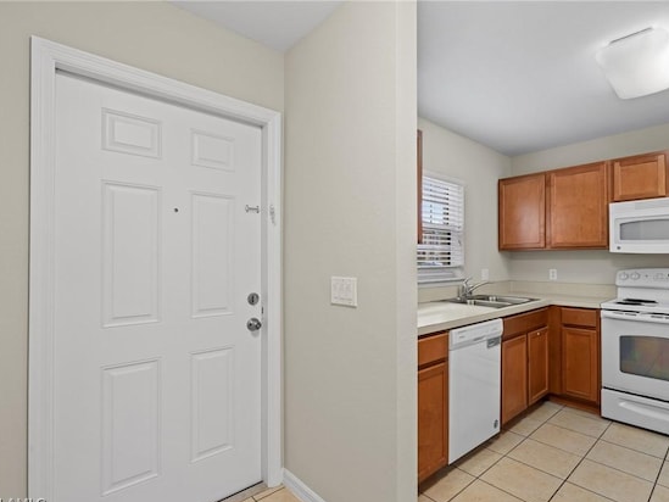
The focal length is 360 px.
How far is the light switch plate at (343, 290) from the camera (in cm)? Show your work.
Opposite edges: (343, 276), (343, 306)
Actual size ≈ 13.6 cm
Apparent size = 306 − 276 = 30 px
Distance from the camera = focal length × actual size / apparent size = 360 × 13.6 / 30 = 163.2 cm
